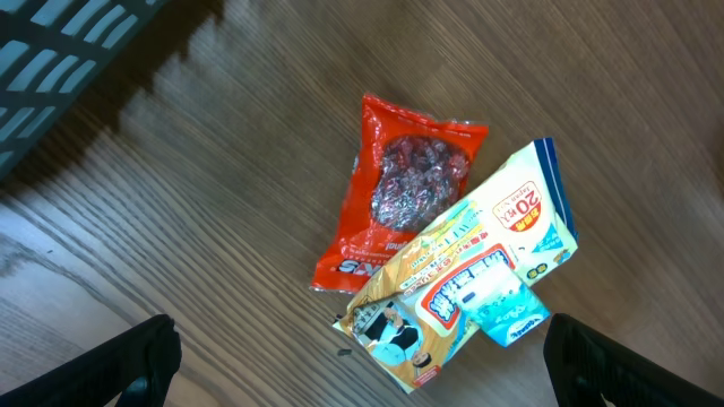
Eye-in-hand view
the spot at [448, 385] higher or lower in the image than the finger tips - lower
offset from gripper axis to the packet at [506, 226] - right by 112 mm / down by 69 mm
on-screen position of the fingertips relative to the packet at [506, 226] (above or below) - below
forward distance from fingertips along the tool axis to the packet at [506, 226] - 178 mm
